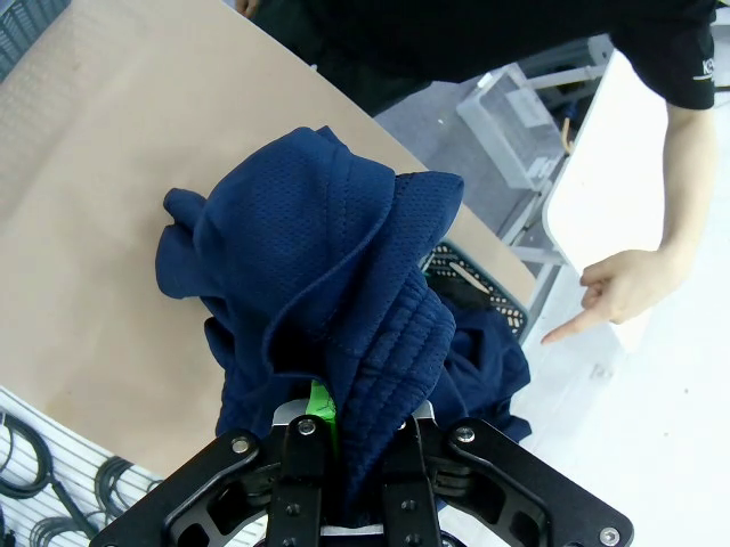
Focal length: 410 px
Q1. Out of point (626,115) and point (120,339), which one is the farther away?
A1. point (626,115)

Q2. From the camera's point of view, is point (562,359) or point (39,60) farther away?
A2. point (562,359)

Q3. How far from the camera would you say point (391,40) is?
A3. approximately 54.8 centimeters

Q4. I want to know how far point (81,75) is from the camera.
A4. approximately 38.5 centimeters

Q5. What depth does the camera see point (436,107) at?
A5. approximately 164.4 centimeters

